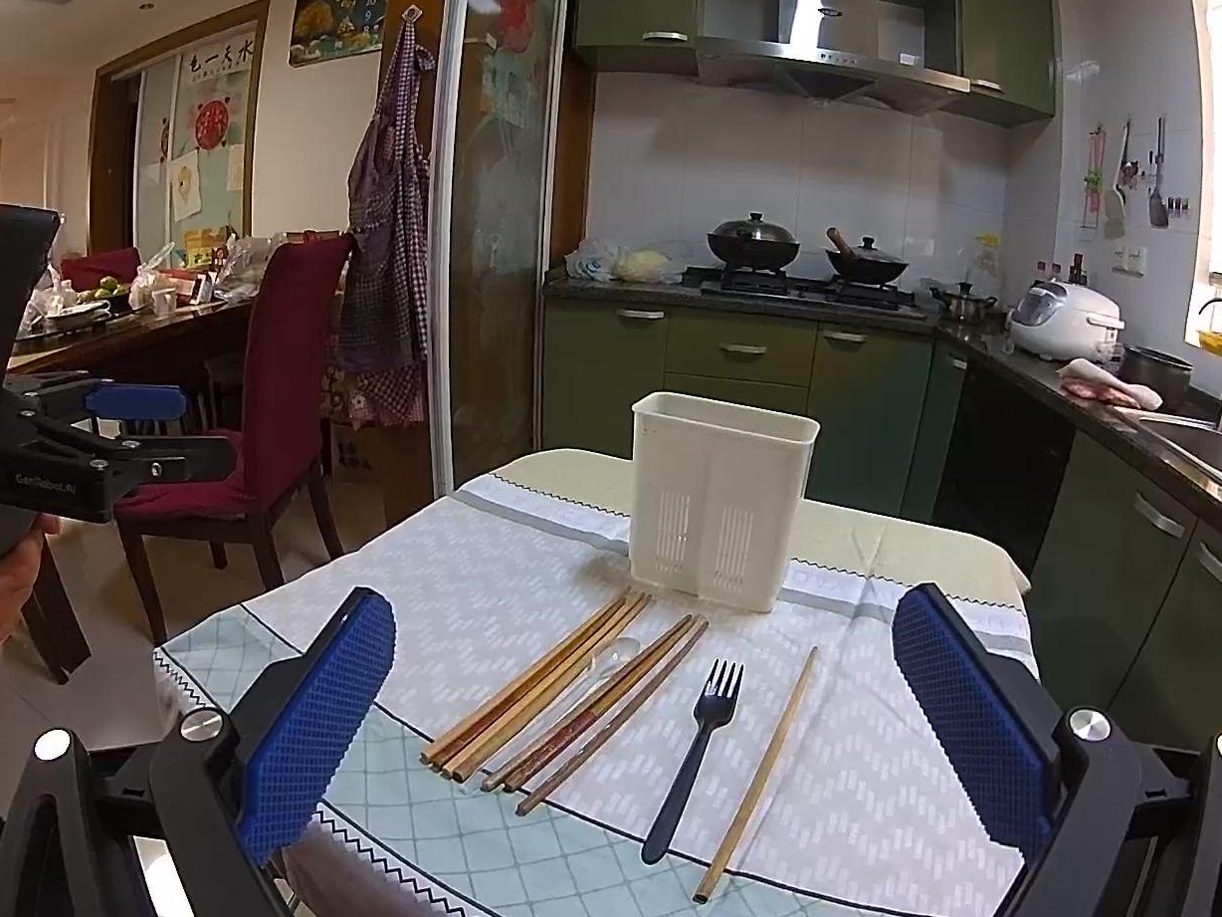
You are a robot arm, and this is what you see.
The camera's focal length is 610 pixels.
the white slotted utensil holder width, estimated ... 13.4 cm
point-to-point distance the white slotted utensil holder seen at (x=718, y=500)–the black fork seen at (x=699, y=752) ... 19.7 cm
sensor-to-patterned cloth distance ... 28.8 cm
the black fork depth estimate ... 34.5 cm
